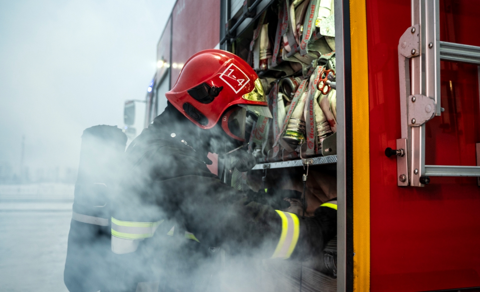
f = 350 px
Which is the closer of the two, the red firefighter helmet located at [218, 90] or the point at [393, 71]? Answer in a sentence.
In this photo, of the red firefighter helmet located at [218, 90] and the point at [393, 71], the one closer to the camera is the point at [393, 71].
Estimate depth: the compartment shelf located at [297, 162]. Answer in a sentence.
Seen from the camera, the compartment shelf located at [297, 162] lies at a depth of 50.3 inches.
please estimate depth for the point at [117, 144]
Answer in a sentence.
The estimated depth of the point at [117, 144] from the camera is 49.7 inches.
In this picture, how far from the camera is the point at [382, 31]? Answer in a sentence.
Looking through the camera, the point at [382, 31] is about 34.6 inches away.
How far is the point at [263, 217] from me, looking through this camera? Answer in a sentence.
The distance between the lens and the point at [263, 217] is 37.2 inches.
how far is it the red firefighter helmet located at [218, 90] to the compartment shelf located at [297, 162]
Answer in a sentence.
The Euclidean distance from the red firefighter helmet located at [218, 90] to the compartment shelf located at [297, 162] measures 15.3 inches.
